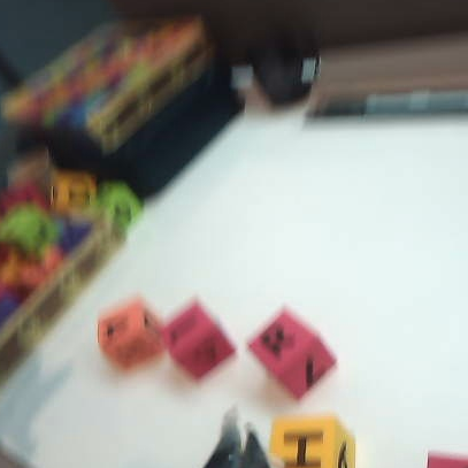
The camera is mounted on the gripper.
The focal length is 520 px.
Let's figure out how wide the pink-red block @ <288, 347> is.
0.064 metres.
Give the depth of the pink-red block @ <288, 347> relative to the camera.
0.437 metres.
